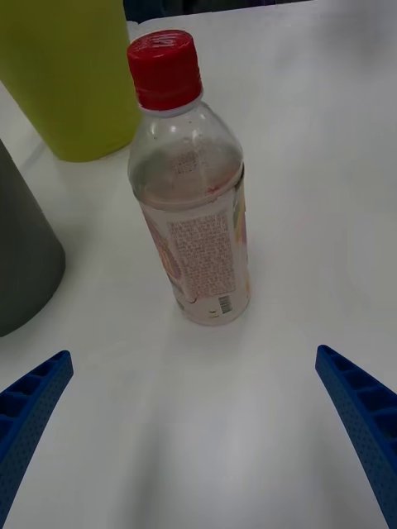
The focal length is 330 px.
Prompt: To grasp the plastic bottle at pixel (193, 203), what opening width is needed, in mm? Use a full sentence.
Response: The physical width of the plastic bottle at pixel (193, 203) comes out to 65 millimeters.

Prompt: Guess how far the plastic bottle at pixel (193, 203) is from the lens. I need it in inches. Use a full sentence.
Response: Seen from the camera, the plastic bottle at pixel (193, 203) lies at a depth of 6.9 inches.

